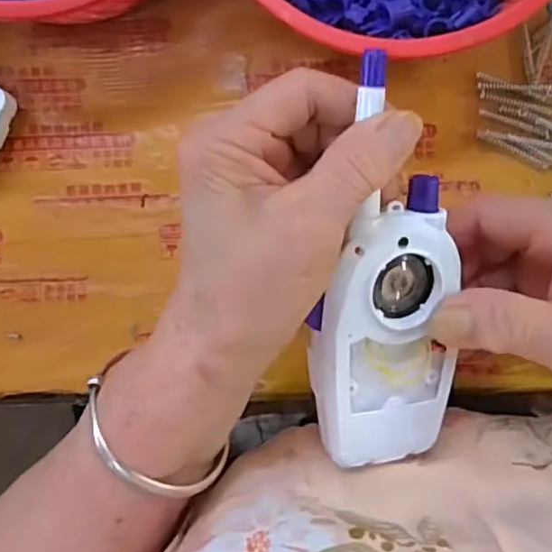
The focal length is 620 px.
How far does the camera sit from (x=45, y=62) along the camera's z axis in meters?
0.359

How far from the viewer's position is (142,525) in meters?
0.265

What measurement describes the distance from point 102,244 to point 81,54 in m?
0.114

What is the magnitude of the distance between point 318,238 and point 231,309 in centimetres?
3.9

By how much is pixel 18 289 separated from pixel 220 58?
0.175 meters

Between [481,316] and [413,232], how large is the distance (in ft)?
0.134

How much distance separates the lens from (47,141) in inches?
14.12

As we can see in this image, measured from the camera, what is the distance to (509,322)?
233mm

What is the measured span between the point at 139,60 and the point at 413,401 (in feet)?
0.797

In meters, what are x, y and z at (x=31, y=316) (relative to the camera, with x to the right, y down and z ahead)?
(-0.138, 0.020, 0.357)

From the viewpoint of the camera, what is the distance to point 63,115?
1.171 feet

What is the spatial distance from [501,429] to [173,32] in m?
0.277

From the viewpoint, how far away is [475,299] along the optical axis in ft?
0.777

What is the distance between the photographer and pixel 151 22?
0.355 m

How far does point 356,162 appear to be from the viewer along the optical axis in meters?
0.205

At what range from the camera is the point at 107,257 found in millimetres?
355

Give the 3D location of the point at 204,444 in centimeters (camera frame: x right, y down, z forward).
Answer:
(-2.8, 6.5, 25.9)

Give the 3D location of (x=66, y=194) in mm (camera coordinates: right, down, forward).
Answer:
(-121, -49, 357)
